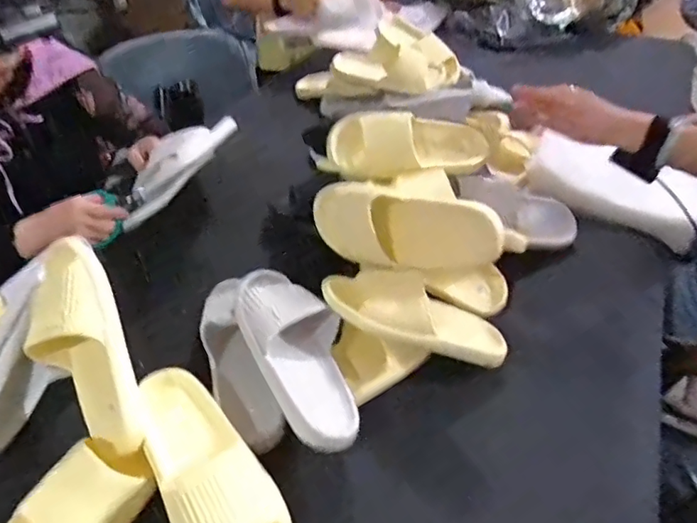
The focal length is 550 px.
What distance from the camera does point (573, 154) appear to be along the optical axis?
2.973ft

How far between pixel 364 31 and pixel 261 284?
922 mm

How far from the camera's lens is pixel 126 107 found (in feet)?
3.540

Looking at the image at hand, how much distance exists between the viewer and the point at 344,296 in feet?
2.306

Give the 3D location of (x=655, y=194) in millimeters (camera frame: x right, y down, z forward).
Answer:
(476, -104, 861)

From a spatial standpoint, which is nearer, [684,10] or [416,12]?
[416,12]

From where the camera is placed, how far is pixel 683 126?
29.31 inches

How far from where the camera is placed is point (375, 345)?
27.97 inches

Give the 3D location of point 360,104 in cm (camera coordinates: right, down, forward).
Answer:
(2.6, -34.1, 118.1)

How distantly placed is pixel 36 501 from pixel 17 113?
69.8cm

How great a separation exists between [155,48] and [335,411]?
54.57 inches

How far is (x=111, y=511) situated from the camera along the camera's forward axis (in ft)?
1.758

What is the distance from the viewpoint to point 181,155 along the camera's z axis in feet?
2.922

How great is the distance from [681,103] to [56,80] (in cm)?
156.3

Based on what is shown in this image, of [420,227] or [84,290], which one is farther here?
[420,227]

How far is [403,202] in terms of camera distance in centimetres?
69.3

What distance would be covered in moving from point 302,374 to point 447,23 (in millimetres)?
1299

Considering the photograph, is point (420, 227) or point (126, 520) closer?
point (126, 520)

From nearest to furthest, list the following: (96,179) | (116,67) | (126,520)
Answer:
(126,520) < (96,179) < (116,67)

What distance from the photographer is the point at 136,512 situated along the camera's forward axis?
0.546 metres

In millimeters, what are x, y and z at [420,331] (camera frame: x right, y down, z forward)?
(89, 87, 681)

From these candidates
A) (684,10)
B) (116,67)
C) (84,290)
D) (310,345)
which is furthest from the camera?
(684,10)

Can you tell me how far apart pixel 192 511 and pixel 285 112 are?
134.2cm
